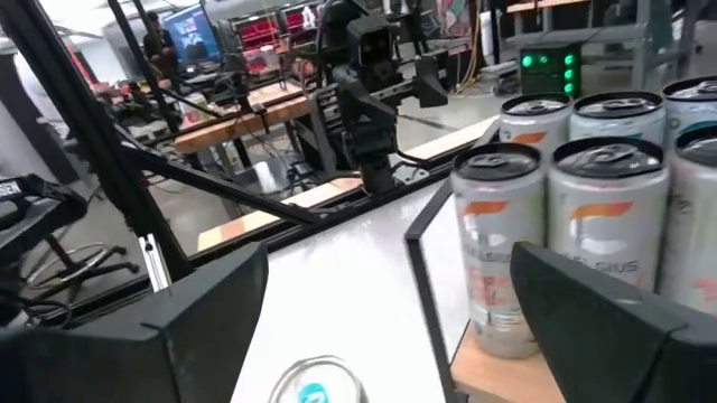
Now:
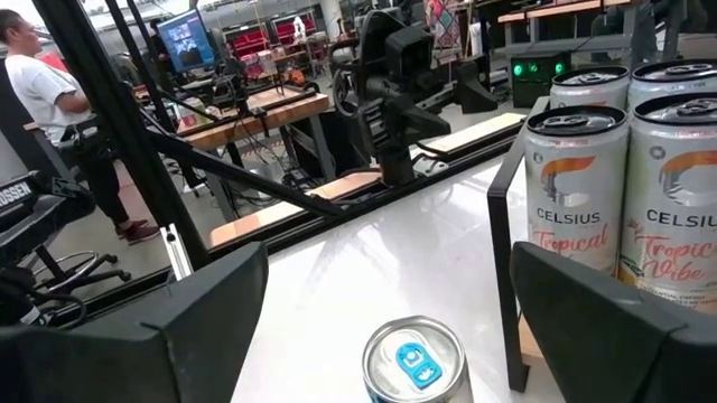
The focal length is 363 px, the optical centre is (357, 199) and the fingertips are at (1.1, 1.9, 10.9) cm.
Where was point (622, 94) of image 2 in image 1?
[563, 125]
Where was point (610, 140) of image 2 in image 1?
[522, 186]
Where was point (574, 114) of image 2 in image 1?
[500, 153]
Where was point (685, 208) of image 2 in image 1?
[592, 255]
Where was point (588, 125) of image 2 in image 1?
[507, 168]
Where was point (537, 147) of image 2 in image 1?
[459, 187]
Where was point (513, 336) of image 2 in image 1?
[446, 366]
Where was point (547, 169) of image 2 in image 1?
[467, 210]
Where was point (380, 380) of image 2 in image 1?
out of view
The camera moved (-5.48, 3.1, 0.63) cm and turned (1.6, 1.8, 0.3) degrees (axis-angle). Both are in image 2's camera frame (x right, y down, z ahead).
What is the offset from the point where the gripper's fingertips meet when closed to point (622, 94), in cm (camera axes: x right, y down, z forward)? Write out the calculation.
Same point in image 1: (563, 125)
Lens distortion: small
With the camera's turn undone = (563, 125) rotated by (-1.6, -1.8, -0.3) degrees = (547, 136)
Disparity in x = 547 - 622 = -75 px
Pixels from centre = 547 - 357 = 190 px
Depth = (focal length * move right - pixels from centre * move ahead) / disparity = (363 * (-5.48) - 190 * 0.63) / (-75) = (-1989.24 - 119.7) / (-75) = -2108.94 / (-75) = 28.1 cm
Right of the camera: about 20.7 cm
Down from the camera: about -8.2 cm
Offset = (right, down, depth) - fingertips = (20.7, -8.2, 28.1) - (1.1, 1.9, 10.9) = (19.6, -10.1, 17.2) cm
Between the fingers? no
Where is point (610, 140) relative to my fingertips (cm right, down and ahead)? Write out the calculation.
Same point in image 1: (522, 186)
Lens distortion: small
With the camera's turn undone = (522, 186) rotated by (-1.6, -1.8, -0.3) degrees = (508, 195)
Disparity in x = 508 - 610 = -102 px
Pixels from centre = 508 - 357 = 151 px
Depth = (focal length * move right - pixels from centre * move ahead) / disparity = (363 * (-5.48) - 151 * 0.63) / (-102) = (-1989.24 - 95.13) / (-102) = -2084.37 / (-102) = 20.4 cm
Right of the camera = (x - centre x) * depth / focal length = (610 - 357) * 20.4 / 363 = 14.2 cm
Down from the camera = (y - centre y) * depth / focal length = (140 - 199) * 20.4 / 363 = -3.3 cm
Offset = (right, down, depth) - fingertips = (14.2, -3.3, 20.4) - (1.1, 1.9, 10.9) = (13.1, -5.2, 9.5) cm
Between the fingers? no
